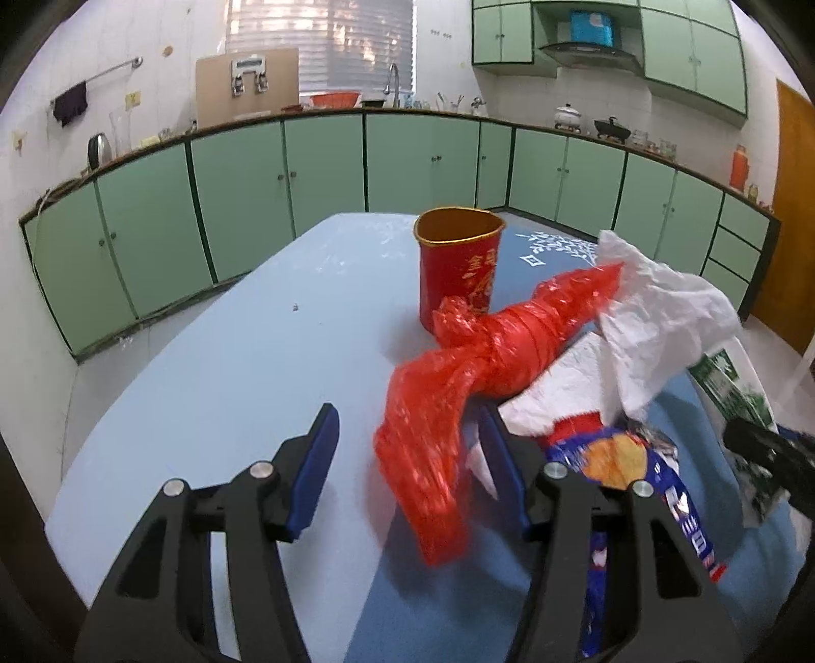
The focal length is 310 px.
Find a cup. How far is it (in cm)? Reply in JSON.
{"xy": [459, 265], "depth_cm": 18.9}
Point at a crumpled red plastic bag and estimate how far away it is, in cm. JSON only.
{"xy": [459, 367], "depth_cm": 14.4}
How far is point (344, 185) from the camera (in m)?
1.477
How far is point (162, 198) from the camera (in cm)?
91.1
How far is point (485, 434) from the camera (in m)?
0.108
